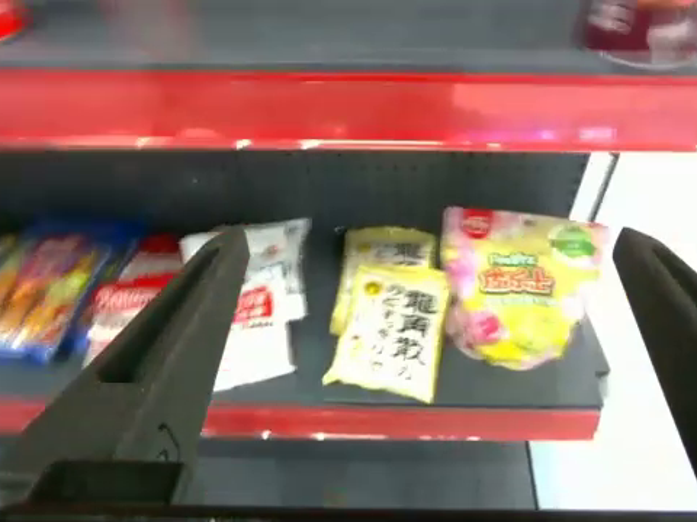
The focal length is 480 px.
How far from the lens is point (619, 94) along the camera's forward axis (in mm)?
244

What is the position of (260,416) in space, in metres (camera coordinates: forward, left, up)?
(0.593, 0.105, -0.191)

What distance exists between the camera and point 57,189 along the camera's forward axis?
759 millimetres

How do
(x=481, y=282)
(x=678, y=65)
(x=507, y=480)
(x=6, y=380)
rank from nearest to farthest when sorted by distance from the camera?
(x=678, y=65), (x=481, y=282), (x=6, y=380), (x=507, y=480)

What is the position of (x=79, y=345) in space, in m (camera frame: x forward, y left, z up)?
(0.666, 0.353, -0.113)

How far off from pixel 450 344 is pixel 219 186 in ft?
1.343

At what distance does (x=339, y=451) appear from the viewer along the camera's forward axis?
0.939 meters

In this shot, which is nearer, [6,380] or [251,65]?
[251,65]

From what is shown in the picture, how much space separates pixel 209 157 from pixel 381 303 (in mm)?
318

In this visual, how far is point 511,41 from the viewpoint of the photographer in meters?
0.272

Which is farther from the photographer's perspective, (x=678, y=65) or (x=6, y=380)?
(x=6, y=380)

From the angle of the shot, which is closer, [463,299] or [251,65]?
[251,65]

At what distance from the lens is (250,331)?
0.623 m

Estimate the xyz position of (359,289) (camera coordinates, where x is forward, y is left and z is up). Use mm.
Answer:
(658, -17, -40)

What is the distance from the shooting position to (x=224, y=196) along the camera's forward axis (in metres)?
0.747

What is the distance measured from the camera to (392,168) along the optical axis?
685 mm

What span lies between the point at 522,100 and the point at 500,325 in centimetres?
35.4

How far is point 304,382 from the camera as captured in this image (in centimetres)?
60.1

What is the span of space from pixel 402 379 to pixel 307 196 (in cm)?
31.6

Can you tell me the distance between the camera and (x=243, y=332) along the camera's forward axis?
0.621 metres

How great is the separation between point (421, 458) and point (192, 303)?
0.918 m

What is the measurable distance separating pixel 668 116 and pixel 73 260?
2.468 ft

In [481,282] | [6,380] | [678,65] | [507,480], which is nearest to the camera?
[678,65]
